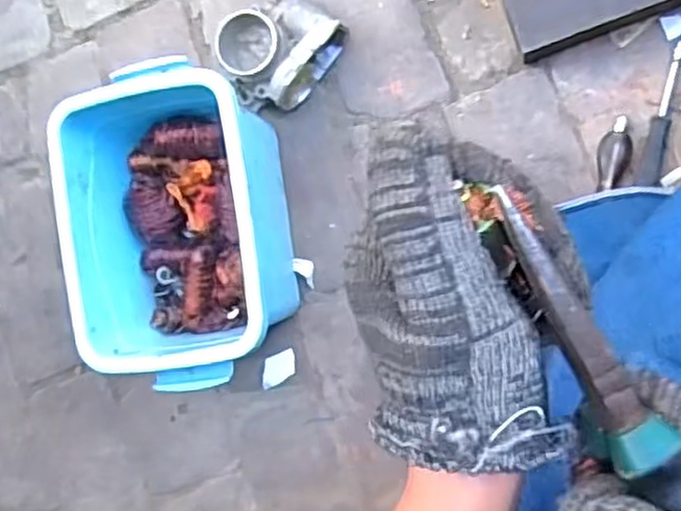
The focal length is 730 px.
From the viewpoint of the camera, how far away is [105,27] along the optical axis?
863 mm

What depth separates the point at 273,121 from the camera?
78.9cm

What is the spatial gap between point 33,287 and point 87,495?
253 mm

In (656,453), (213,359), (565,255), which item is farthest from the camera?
(213,359)

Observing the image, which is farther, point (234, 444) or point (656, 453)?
point (234, 444)

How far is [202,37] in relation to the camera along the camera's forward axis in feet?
2.702

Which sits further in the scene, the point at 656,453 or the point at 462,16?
the point at 462,16

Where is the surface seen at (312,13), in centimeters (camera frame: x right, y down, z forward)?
(-2.7, -24.5, 74.2)

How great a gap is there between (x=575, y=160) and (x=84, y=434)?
0.635m

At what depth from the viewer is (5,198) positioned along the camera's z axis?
894 millimetres

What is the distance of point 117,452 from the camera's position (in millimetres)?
870

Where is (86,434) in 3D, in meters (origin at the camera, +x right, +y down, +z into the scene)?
(-0.295, 0.210, 0.874)

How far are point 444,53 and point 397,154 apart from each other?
1.886 ft

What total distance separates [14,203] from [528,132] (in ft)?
1.978

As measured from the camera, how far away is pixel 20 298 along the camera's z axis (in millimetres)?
893

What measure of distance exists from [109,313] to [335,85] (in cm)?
32.9

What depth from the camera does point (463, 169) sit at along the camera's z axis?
234 millimetres

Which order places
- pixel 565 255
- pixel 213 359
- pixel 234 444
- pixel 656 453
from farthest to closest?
pixel 234 444 → pixel 213 359 → pixel 565 255 → pixel 656 453

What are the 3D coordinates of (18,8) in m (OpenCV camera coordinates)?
(-0.376, -0.289, 0.880)

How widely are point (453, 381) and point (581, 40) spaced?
1.969 feet

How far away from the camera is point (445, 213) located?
21.6cm

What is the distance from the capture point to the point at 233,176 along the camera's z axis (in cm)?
65.4

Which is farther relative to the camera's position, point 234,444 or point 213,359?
point 234,444
